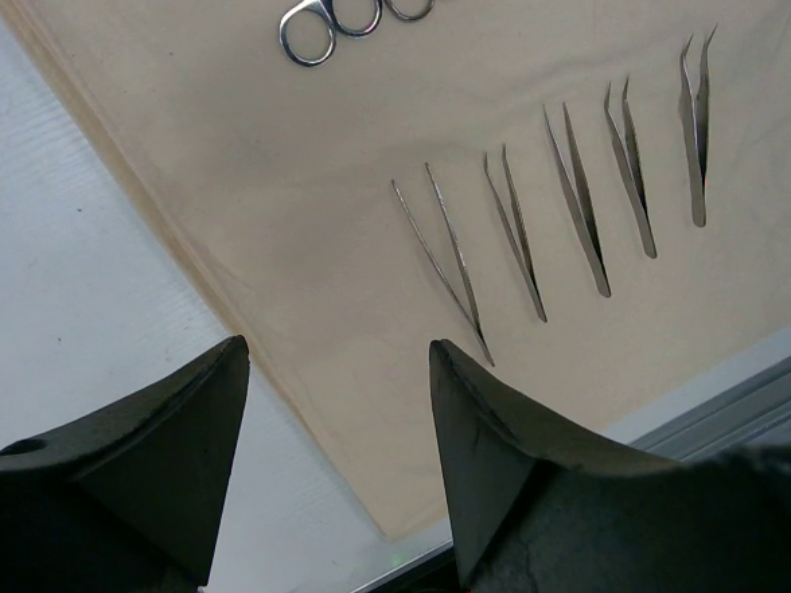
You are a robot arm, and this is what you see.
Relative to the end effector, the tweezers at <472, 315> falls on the right.
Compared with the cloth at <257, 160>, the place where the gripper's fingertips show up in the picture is lower.
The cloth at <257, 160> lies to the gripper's left.
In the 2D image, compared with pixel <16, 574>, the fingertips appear higher.
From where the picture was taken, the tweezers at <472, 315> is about 0.332 m away.
